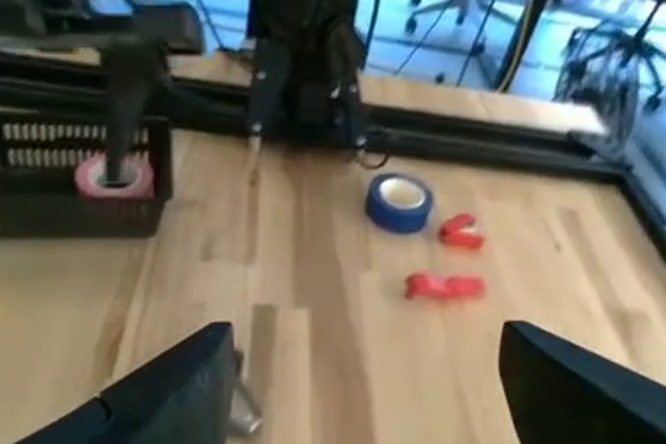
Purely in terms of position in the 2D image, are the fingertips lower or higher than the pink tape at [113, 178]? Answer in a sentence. The fingertips are lower in the 2D image.
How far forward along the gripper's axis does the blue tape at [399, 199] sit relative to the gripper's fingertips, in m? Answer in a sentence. For the fingertips to be even with the blue tape at [399, 199], the arm must advance 0.432 metres.
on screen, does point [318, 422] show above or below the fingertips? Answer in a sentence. In the image, point [318, 422] is below the fingertips.
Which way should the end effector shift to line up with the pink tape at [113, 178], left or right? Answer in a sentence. Relative to the end effector, the pink tape at [113, 178] falls on the left.
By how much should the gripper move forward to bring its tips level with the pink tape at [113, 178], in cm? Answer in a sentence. Ignoring sideways offset, the pink tape at [113, 178] is ahead of the fingertips along the gripper's axis by 23.7 centimetres.
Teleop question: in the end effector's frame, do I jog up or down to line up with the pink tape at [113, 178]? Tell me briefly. You'd move down.
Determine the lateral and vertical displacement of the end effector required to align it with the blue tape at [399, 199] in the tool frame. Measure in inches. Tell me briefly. Move the gripper 2.4 inches right and 3.8 inches down.
